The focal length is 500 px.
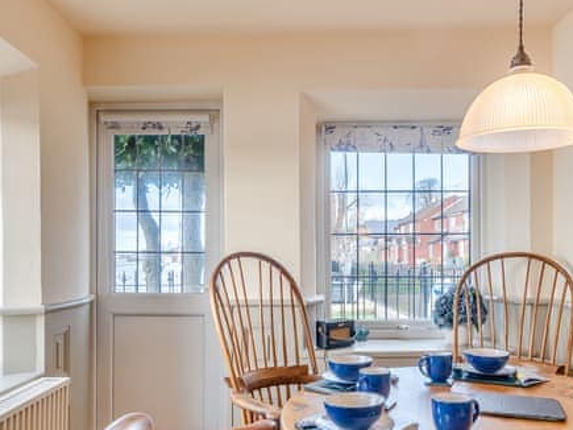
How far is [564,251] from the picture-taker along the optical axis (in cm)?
251

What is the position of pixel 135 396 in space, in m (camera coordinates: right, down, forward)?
(-0.85, 1.03, 2.76)

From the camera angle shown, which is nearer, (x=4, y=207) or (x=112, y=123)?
(x=4, y=207)

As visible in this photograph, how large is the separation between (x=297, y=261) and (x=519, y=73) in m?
1.43

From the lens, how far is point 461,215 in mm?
3085

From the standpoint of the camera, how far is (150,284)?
114 inches

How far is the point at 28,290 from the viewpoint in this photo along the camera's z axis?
2.19m

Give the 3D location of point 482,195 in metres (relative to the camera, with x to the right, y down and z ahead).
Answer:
(1.22, -0.11, 3.07)

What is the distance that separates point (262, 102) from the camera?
8.98ft

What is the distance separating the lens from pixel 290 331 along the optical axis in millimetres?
2658

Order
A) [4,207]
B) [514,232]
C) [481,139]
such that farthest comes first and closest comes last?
1. [514,232]
2. [4,207]
3. [481,139]

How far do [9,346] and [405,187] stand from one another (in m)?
2.30

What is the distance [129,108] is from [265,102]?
0.83 metres

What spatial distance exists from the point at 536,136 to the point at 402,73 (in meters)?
1.00

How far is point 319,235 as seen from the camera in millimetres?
3087

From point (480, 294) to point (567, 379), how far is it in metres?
0.85

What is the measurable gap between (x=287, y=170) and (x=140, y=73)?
3.10 ft

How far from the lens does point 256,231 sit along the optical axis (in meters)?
2.67

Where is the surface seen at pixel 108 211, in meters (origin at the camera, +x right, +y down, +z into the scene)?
(-1.03, -0.01, 2.93)

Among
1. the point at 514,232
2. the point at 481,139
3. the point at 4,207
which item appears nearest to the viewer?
the point at 481,139

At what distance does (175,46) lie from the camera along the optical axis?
2.77m

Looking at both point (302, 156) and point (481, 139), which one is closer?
point (481, 139)

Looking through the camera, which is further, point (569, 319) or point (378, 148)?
point (378, 148)
